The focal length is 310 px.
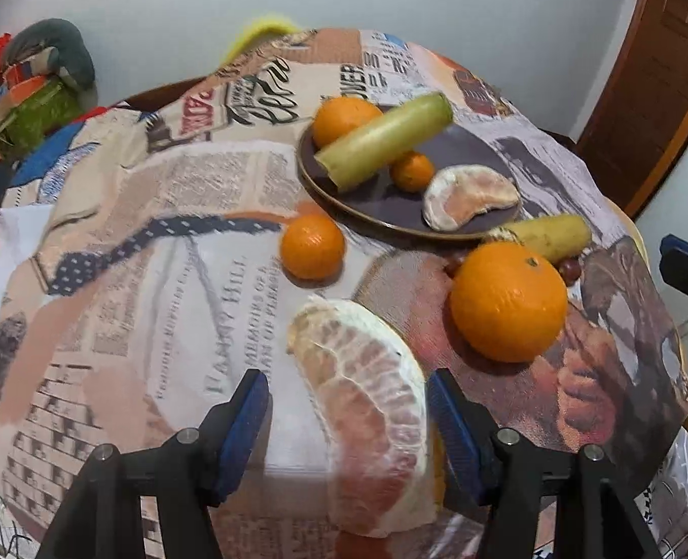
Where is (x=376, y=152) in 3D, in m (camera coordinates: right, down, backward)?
(0.021, -0.084, -0.195)

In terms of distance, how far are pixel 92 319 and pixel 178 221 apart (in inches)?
3.35

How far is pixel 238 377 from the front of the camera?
0.132 metres

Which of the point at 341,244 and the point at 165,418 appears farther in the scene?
the point at 341,244

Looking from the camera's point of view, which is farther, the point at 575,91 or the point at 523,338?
the point at 575,91

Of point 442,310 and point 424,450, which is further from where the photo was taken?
point 442,310

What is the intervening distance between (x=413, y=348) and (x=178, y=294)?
127 mm

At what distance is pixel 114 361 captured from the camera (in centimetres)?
12.8

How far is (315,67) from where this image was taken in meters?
0.443

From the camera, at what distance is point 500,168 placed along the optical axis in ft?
0.844

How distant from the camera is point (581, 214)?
0.866ft

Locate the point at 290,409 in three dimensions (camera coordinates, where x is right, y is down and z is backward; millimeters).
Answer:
(-24, 57, -127)

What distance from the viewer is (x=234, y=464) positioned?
0.069 meters

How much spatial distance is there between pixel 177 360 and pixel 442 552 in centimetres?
15.3

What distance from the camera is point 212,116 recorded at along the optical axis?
0.295 m

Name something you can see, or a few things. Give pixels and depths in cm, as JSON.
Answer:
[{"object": "fruit-laden plate", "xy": [378, 206], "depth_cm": 21.5}, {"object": "peeled pomelo wedge", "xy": [369, 415], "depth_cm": 9.8}]

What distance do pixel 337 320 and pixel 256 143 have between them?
197 mm

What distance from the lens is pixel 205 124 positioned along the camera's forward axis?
0.277 m
